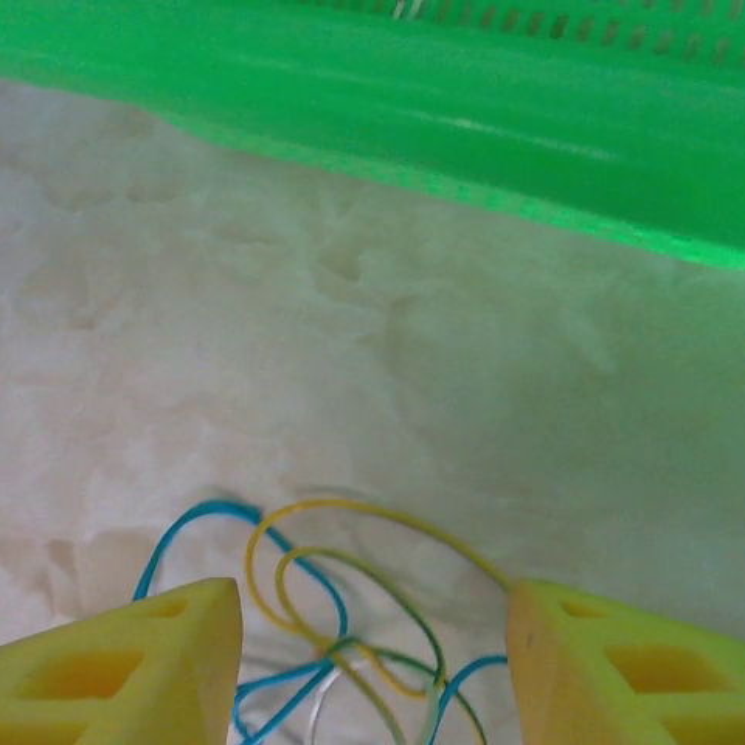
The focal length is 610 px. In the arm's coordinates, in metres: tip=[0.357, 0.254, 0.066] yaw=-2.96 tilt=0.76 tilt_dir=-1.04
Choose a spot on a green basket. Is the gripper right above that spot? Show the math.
Green basket: at (693, 131)
Where the gripper would land: (444, 583)
Offset right in the picture ≈ 0.042 m
Offset up in the picture ≈ 0.045 m
Picture right, in the arm's axes = (cos(yaw), sin(yaw)) = (cos(-2.96), sin(-2.96)) = (-0.984, -0.181)
Picture up, in the arm's axes = (-sin(yaw), cos(yaw)) = (0.181, -0.984)
Move = offset right × picture right + offset up × picture up = 0.042 × (-0.984, -0.181) + 0.045 × (0.181, -0.984) = (-0.033, -0.052) m
New position = tip + move = (0.357, 0.254) + (-0.033, -0.052) = (0.324, 0.202) m
Distance to move = √((-0.033)² + (-0.052)²) = 0.062 m
Lined up (within 0.02 m)? 0.062 ≥ 0.02, so no
